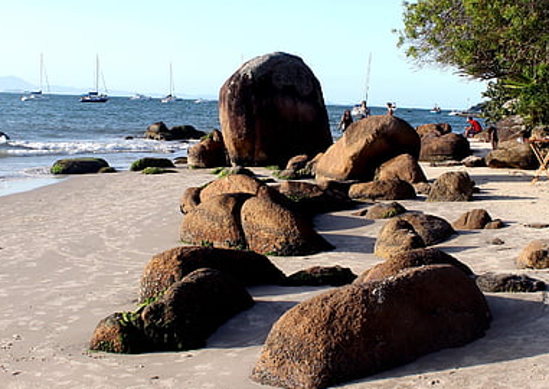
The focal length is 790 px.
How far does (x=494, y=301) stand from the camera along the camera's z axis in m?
6.84

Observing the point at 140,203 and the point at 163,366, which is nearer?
the point at 163,366

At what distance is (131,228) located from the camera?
12.2 metres

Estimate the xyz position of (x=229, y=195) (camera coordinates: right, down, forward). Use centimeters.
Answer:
(-60, 1, 1056)

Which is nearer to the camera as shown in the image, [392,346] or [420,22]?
[392,346]

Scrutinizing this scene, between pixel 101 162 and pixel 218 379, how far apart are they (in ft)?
59.8

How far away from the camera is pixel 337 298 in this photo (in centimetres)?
566

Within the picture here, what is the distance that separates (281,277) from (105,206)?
24.3 feet

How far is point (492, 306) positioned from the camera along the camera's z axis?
675 cm

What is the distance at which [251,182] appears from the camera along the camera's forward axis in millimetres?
11185

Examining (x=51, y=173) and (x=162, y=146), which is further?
(x=162, y=146)

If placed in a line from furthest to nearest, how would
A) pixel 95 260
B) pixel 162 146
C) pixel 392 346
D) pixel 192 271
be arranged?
pixel 162 146 → pixel 95 260 → pixel 192 271 → pixel 392 346

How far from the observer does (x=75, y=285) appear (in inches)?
340

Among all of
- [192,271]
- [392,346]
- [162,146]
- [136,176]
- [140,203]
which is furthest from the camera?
[162,146]

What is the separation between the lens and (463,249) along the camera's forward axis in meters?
9.49

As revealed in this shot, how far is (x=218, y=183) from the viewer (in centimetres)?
1195

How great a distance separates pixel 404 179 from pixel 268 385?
9711 mm

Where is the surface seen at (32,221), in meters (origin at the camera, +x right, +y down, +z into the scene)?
(-4.06, 0.45, 13.22)

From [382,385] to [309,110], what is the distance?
1562cm

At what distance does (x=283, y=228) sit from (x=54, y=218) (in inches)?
211

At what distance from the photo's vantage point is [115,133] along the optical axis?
49.2 meters

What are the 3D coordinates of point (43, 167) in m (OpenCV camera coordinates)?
(-7.21, -0.83, 24.59)

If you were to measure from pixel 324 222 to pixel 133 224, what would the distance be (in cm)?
314
